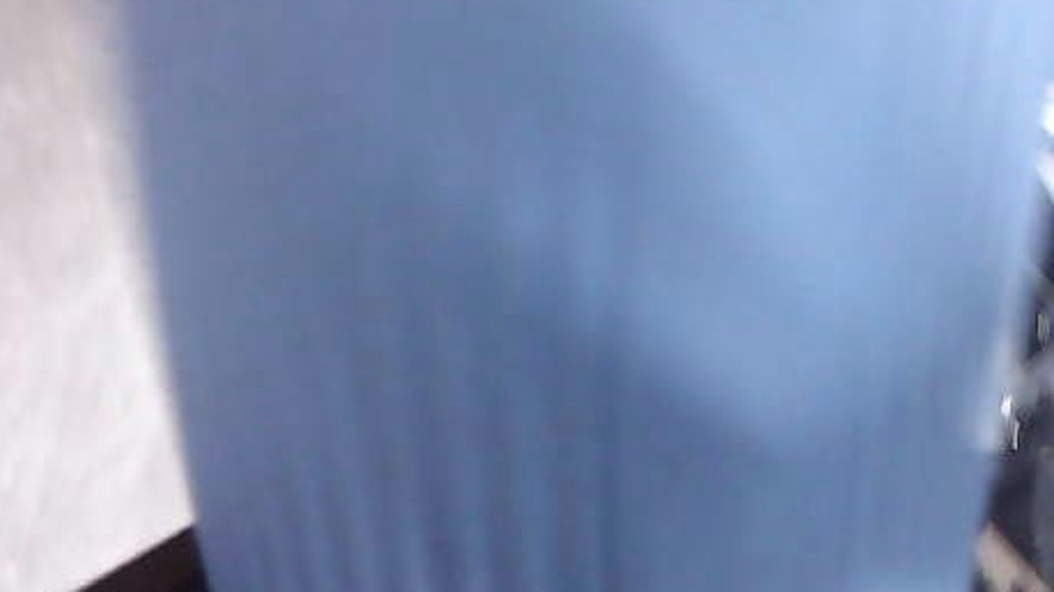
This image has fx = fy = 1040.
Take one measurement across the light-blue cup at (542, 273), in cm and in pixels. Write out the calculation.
Physical span ≈ 6.5 cm
Endpoints: (159, 273), (1020, 273)
Span in the image = 1020 - 159 = 861 px
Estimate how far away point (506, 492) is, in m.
0.073
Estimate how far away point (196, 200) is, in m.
0.072
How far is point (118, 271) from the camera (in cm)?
25.3
